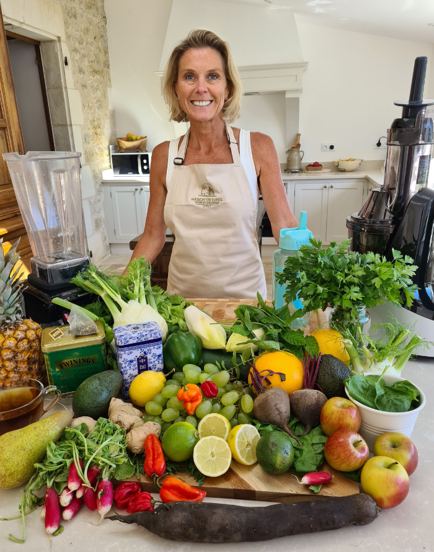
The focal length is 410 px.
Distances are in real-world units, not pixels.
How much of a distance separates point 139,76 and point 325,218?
3026mm

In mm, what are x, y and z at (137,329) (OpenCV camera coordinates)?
(-183, 124, 958)

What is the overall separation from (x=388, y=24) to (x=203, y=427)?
4.86m

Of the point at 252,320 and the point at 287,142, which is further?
the point at 287,142

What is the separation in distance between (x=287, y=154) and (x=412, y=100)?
460 cm

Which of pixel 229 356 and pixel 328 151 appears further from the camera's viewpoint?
pixel 328 151

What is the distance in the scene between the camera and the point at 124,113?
18.3 ft

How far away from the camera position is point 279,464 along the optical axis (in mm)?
709

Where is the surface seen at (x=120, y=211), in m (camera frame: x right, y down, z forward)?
(-1.22, -0.82, 5.26)

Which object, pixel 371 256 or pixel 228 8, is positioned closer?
pixel 371 256

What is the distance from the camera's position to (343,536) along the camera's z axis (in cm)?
66

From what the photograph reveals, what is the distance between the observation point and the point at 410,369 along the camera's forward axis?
3.58 ft

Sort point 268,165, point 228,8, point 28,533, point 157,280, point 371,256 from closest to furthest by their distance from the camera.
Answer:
point 28,533 < point 371,256 < point 268,165 < point 157,280 < point 228,8

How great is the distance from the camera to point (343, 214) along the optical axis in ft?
16.4

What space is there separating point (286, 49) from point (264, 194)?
3717 millimetres

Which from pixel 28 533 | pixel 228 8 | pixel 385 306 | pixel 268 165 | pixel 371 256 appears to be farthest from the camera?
pixel 228 8

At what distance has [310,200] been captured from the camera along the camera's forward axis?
502cm

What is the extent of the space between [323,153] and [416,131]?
15.2 ft

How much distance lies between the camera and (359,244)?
3.99 feet

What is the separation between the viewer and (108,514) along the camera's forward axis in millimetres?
709

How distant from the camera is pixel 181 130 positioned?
535cm

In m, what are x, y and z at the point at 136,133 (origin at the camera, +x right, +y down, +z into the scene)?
(-1.10, -1.94, 5.63)

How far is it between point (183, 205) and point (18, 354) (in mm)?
932
